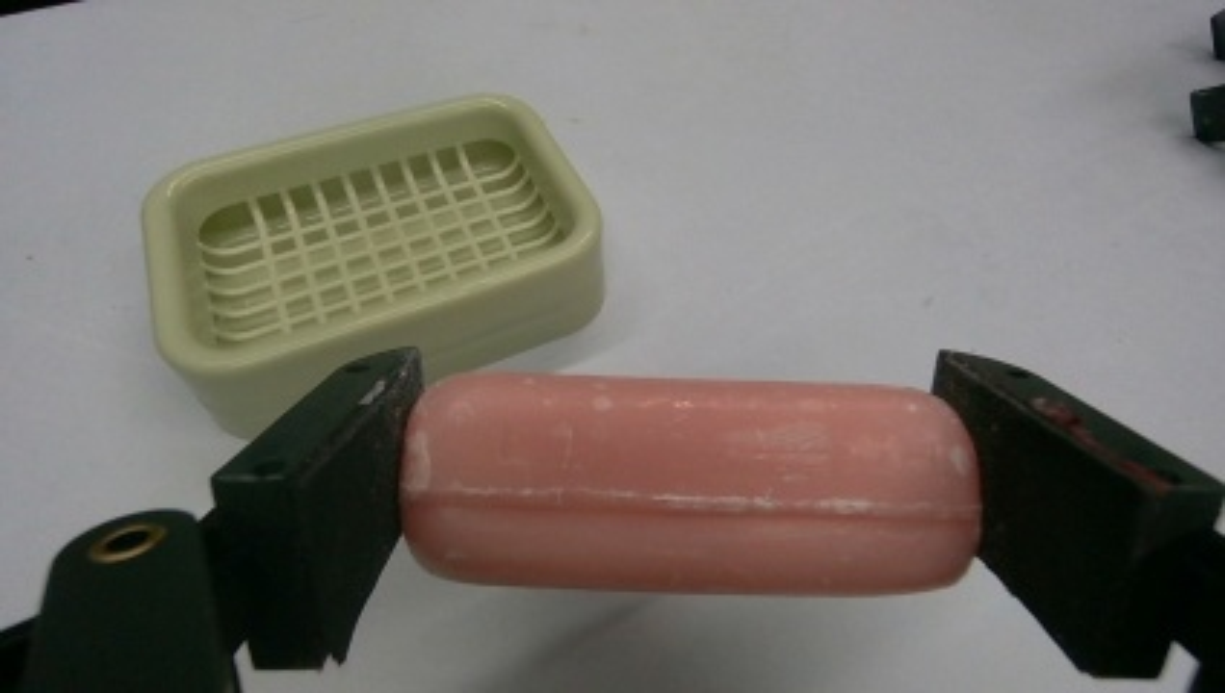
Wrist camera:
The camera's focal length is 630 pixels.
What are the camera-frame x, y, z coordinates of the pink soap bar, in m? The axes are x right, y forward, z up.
-0.003, 0.078, -0.017
